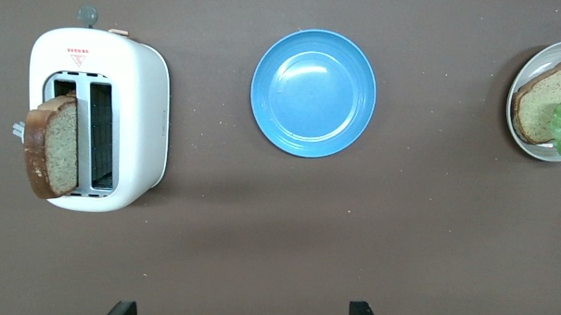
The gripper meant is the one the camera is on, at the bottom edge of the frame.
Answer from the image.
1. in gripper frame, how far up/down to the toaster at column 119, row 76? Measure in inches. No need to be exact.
up: 6 in
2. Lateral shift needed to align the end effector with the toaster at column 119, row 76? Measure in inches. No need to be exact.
left: 6 in
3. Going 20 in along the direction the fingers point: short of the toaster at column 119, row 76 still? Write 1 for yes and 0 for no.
0
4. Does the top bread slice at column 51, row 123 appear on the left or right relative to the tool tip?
left
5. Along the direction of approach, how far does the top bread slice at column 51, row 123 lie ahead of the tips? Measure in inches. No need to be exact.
8 in
